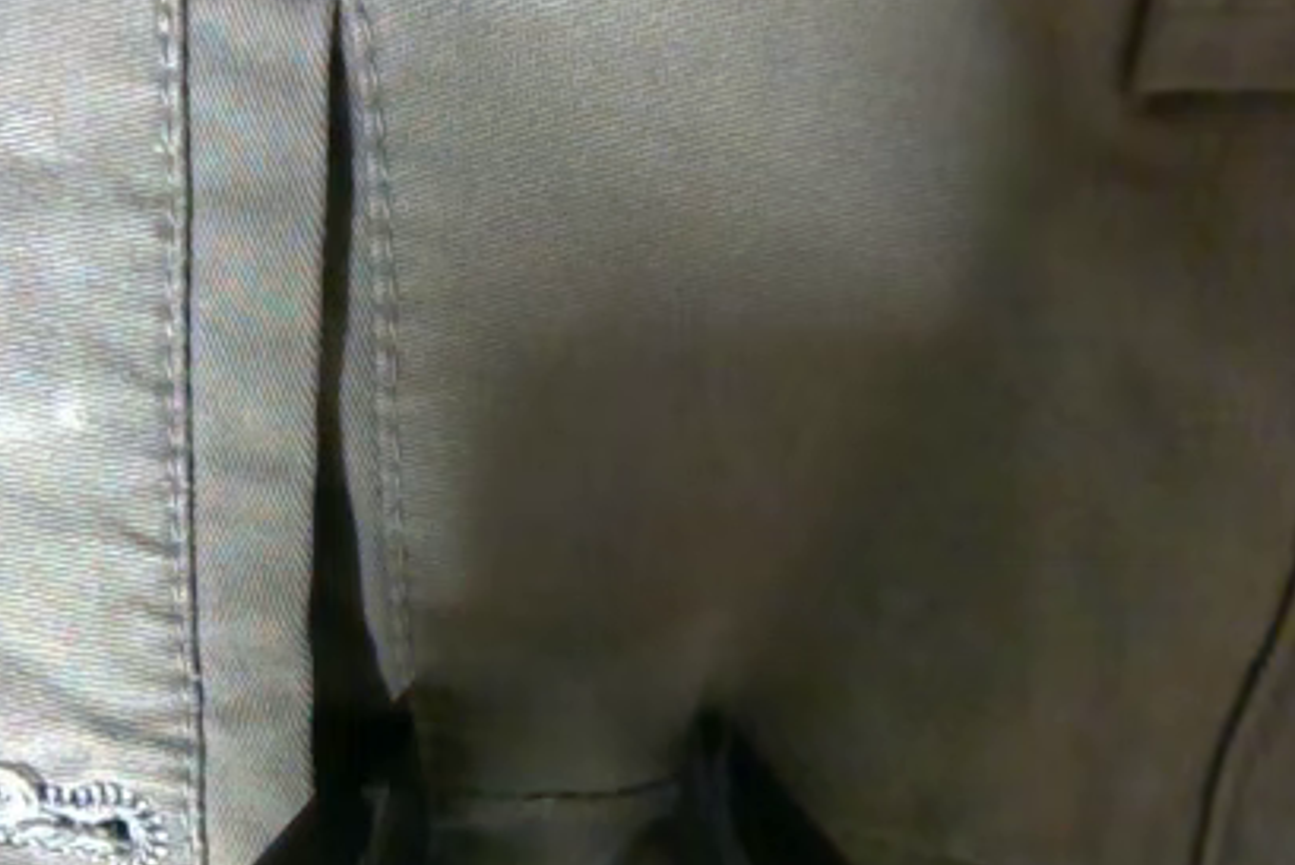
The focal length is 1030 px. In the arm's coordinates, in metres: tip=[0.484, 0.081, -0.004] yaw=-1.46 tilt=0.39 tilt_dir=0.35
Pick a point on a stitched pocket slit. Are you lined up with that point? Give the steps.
Stitched pocket slit: pixel (334, 337)
Going straight down, the gripper lands at: (555, 803)
Offset right in the image ≈ -0.015 m
Offset up in the image ≈ 0.042 m
Image right, in the arm's axes = (cos(yaw), sin(yaw)) = (cos(-1.46), sin(-1.46)) = (0.111, -0.994)
Image up, in the arm's axes = (-sin(yaw), cos(yaw)) = (0.994, 0.111)
Move = offset right · image right + offset up · image up = -0.015 · (0.111, -0.994) + 0.042 · (0.994, 0.111) = (0.040, 0.020) m
New position = tip + move = (0.484, 0.081) + (0.040, 0.020) = (0.524, 0.101) m
Length of the move = √(0.040² + 0.020²) = 0.045 m
Lined up (within 0.02 m)? 0.045 ≥ 0.02, so no
